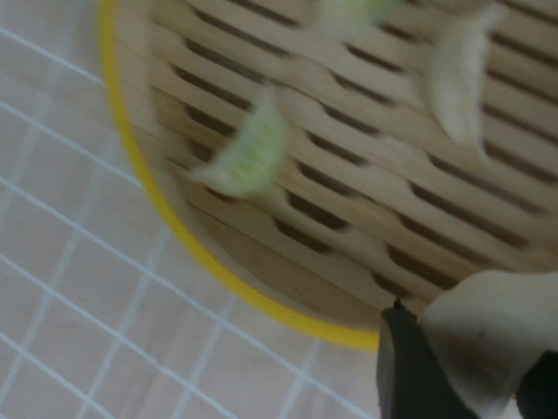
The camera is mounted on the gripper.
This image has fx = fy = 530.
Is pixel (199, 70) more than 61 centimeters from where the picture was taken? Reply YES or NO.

NO

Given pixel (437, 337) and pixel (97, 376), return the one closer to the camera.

pixel (437, 337)

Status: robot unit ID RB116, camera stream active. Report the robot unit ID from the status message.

RB116

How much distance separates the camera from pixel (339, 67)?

23.5 centimeters

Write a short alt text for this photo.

Pale, crescent-shaped pieces sit on a slatted round tray on a surface with a grid of light lines.

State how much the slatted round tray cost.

The photo doesn't show what the tray cost, so I can't tell.

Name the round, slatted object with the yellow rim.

a steamer basket or tray

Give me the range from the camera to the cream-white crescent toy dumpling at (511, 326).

10.5 centimeters

